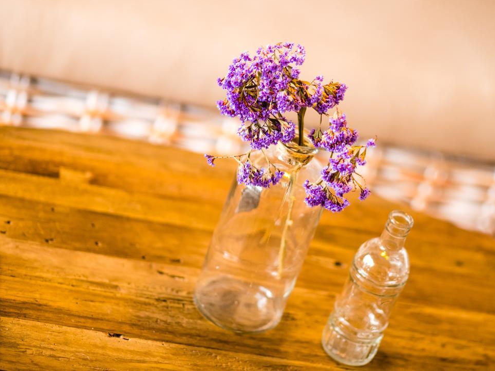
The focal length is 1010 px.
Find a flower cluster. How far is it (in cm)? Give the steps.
Location: (271, 123)
Edge pixels: (238, 57), (361, 198)
Size in pixels = √((361 − 238)² + (198 − 57)²) = 187 px
True size ≈ 14.9 cm
Distance from the camera = focal length × true size ÷ size in pixels = 1010 × 14.9 ÷ 187 = 80.5 cm
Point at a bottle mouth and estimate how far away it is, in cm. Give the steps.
Location: (298, 151)
Edge pixels: (277, 149), (316, 152)
Size in pixels = √((316 − 277)² + (152 − 149)²) = 39 px
True size ≈ 3.2 cm
Distance from the camera = focal length × true size ÷ size in pixels = 1010 × 3.2 ÷ 39 = 82.9 cm
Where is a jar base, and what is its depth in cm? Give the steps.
Location: (238, 305)
Edge pixels: (194, 293), (282, 316)
Size in pixels = √((282 − 194)² + (316 − 293)²) = 91 px
True size ≈ 8.3 cm
Distance from the camera = focal length × true size ÷ size in pixels = 1010 × 8.3 ÷ 91 = 92.1 cm
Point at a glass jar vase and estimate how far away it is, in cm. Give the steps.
Location: (260, 246)
Edge pixels: (225, 328), (301, 147)
Size in pixels = √((301 − 225)² + (328 − 147)²) = 196 px
True size ≈ 17.6 cm
Distance from the camera = focal length × true size ÷ size in pixels = 1010 × 17.6 ÷ 196 = 90.7 cm
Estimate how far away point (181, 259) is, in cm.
98.5
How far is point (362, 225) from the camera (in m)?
1.105
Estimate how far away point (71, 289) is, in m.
0.903
